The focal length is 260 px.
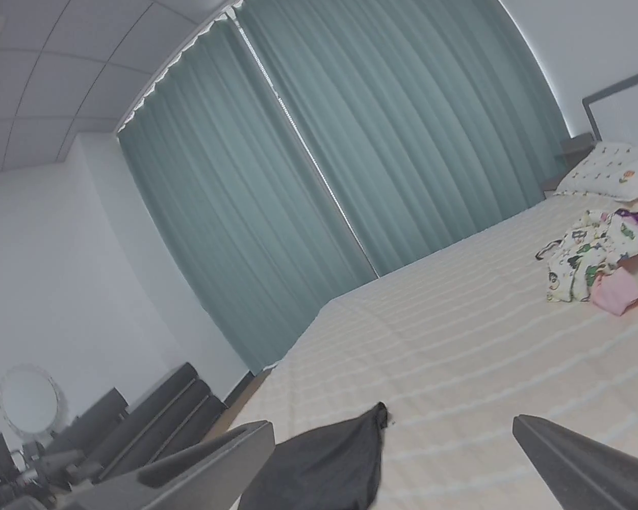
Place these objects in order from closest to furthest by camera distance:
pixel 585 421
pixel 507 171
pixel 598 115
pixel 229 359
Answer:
pixel 585 421 → pixel 598 115 → pixel 507 171 → pixel 229 359

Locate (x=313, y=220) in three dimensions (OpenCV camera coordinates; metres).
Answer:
(-0.044, -0.251, 1.990)

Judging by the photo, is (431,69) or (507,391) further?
(431,69)

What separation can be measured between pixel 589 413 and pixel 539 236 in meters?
0.810

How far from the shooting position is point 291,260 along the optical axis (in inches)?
83.95

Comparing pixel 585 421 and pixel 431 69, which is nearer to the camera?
pixel 585 421

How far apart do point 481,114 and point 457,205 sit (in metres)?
0.646

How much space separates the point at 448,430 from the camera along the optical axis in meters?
0.335

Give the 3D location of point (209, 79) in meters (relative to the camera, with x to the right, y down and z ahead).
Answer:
(-0.950, -1.437, 1.999)

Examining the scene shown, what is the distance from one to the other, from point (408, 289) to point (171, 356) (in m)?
2.090

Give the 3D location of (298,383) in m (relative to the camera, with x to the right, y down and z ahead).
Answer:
(-0.085, 0.428, 0.841)

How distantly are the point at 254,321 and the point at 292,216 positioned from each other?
103.2cm

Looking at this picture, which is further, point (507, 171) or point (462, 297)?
point (507, 171)

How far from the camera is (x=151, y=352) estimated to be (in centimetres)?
200.9

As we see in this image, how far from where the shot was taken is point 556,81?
1124mm

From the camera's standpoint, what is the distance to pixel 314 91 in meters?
1.759

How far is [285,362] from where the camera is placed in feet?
3.725

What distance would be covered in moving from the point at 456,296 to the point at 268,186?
164.8 centimetres

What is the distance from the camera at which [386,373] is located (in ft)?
1.981

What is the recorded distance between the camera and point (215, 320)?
2539 mm

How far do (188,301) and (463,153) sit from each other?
258.1 cm

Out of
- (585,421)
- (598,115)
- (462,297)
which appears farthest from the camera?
(598,115)

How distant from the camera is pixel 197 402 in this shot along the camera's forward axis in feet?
6.488
